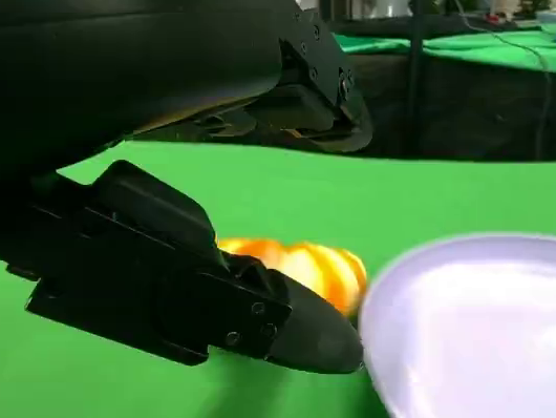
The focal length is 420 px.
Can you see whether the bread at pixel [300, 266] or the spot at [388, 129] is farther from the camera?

the spot at [388, 129]

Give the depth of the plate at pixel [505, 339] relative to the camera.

~21.7 centimetres

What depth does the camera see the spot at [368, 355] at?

~19.3 centimetres

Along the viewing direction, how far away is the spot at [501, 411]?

~18.0 centimetres

